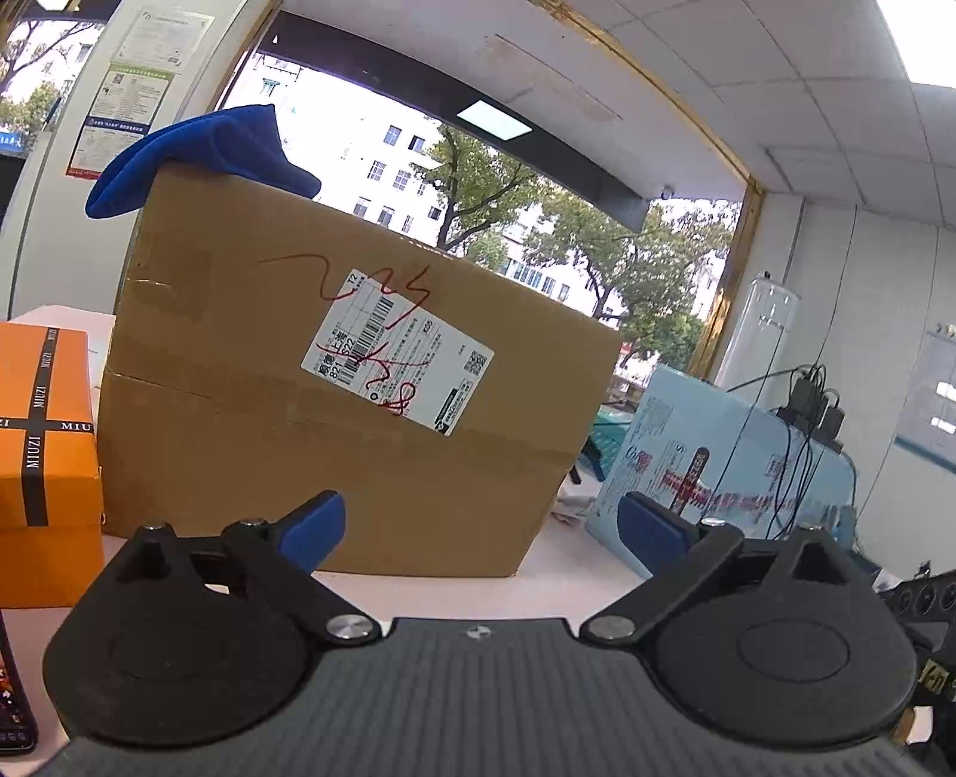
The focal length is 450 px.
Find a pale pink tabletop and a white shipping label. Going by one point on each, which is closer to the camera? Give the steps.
Pale pink tabletop: pixel (454, 589), depth ≈ 41.3 cm
White shipping label: pixel (400, 352), depth ≈ 32.0 cm
Depths: 32.0 < 41.3
Closer: white shipping label
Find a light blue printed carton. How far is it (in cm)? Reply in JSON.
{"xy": [717, 473], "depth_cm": 51.6}
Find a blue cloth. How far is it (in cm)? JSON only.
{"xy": [198, 159], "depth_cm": 20.7}
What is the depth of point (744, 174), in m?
2.65
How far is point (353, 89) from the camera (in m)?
3.04
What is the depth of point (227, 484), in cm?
29.0
